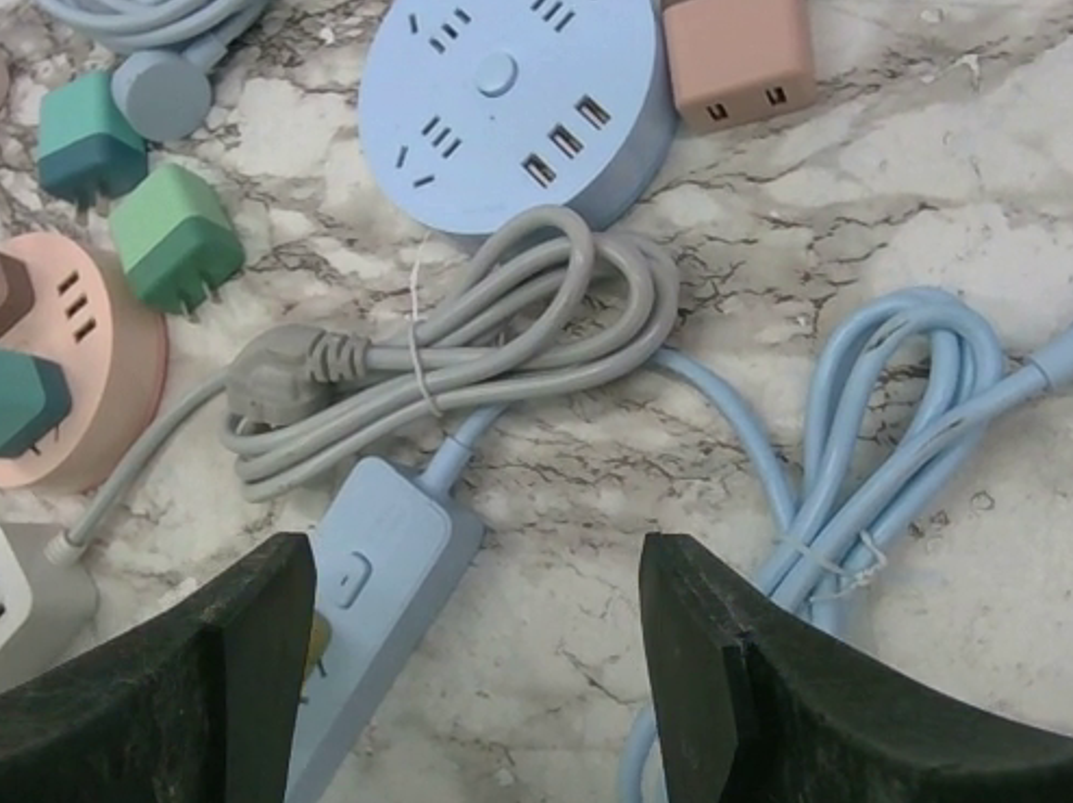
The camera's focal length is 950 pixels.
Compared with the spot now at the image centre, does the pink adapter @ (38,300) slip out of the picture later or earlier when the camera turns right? Earlier
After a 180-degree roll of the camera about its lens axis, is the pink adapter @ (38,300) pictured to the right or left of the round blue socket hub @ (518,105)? Right
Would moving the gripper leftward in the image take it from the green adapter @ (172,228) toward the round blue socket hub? No
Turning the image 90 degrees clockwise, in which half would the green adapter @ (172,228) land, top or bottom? Top
